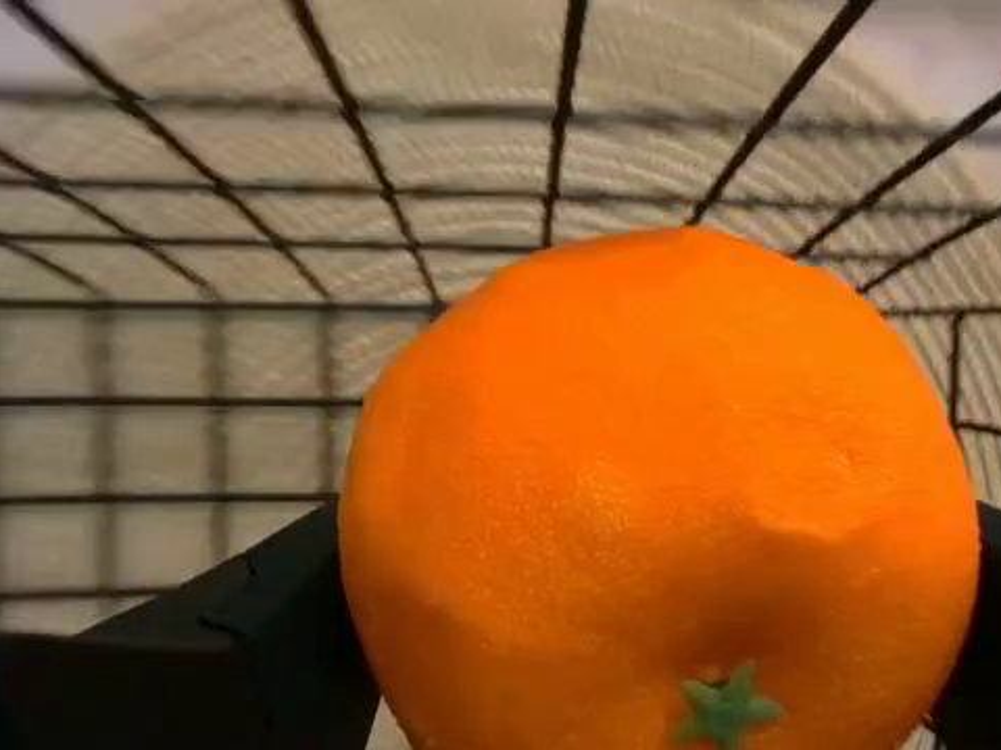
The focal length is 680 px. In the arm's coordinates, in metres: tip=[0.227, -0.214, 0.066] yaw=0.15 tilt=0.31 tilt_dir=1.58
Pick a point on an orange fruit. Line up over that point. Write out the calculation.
Orange fruit: at (657, 509)
Going straight down, the gripper lands at: (641, 490)
Gap right in the image: about -0.005 m, ignoring height (the point only appears right of the landing spot because of the viewpoint)
Gap up in the image: about 0.009 m, ignoring height (the point only appears below the landing spot because of the viewpoint)
Image right, in the arm's axes = (cos(yaw), sin(yaw)) = (cos(0.15), sin(0.15)) = (0.989, 0.149)
Image up, in the arm's axes = (-sin(yaw), cos(yaw)) = (-0.149, 0.989)
Move = gap right * image right + gap up * image up = -0.005 * (0.989, 0.149) + 0.009 * (-0.149, 0.989) = (-0.006, 0.008) m
New position = tip + move = (0.227, -0.214) + (-0.006, 0.008) = (0.221, -0.206) m
Length of the move = sqrt((-0.006)^2 + 0.008^2) = 0.010 m
Lined up before moving (within 0.02 m)? 0.010 < 0.02, so yes
